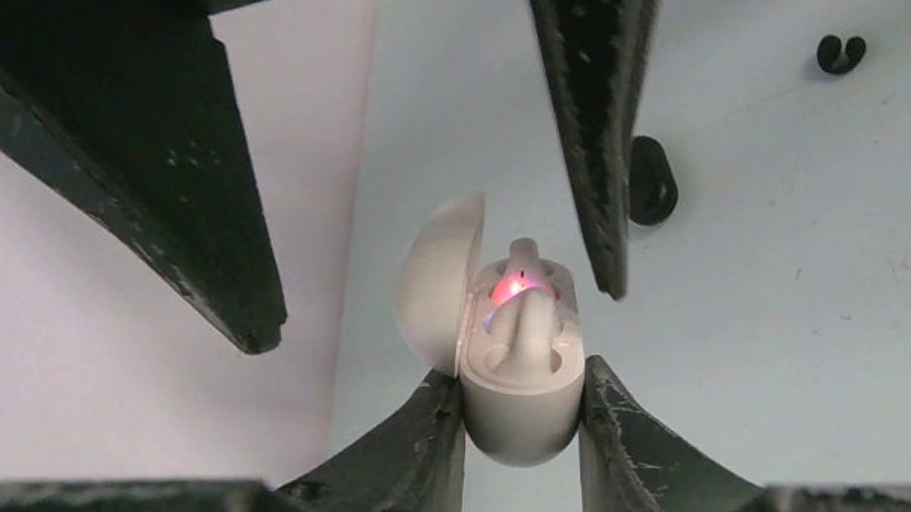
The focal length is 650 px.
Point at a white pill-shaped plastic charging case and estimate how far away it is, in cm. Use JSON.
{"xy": [490, 323], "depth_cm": 12.5}
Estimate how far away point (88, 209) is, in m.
0.12
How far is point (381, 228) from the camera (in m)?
0.66
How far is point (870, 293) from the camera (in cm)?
34.8
